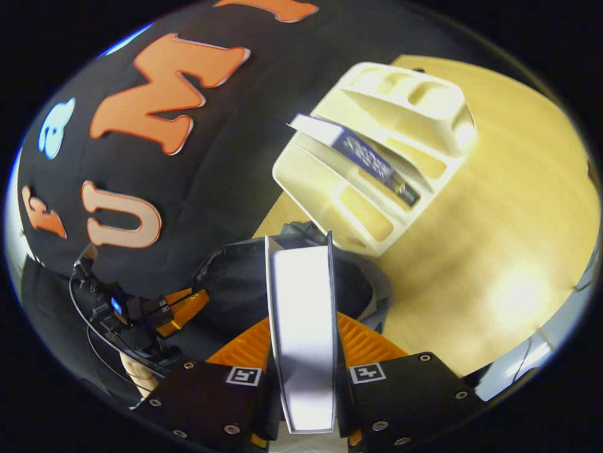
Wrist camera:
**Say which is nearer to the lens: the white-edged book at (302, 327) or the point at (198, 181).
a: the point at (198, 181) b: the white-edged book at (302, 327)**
b

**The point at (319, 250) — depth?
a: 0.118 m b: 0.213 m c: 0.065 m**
a

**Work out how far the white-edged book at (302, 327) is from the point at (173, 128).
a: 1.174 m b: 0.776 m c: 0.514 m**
c

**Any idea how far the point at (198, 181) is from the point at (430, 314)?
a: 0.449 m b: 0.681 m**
b

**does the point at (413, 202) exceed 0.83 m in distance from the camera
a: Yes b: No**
b

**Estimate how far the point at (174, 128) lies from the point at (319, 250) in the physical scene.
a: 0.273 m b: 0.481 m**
b

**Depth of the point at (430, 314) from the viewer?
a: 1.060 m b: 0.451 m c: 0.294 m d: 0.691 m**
c

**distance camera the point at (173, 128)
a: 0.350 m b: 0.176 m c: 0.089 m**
a

